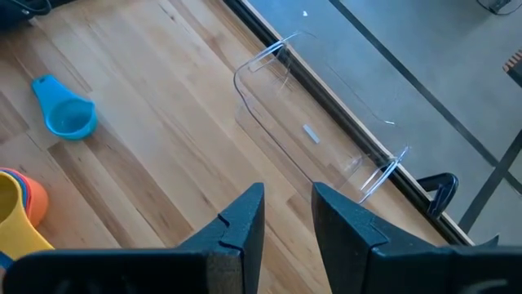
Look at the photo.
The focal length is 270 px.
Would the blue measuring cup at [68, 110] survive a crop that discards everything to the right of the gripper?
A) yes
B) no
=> A)
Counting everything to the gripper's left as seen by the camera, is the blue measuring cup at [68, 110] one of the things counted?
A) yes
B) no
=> A)
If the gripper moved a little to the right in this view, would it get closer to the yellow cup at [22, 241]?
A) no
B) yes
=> A)
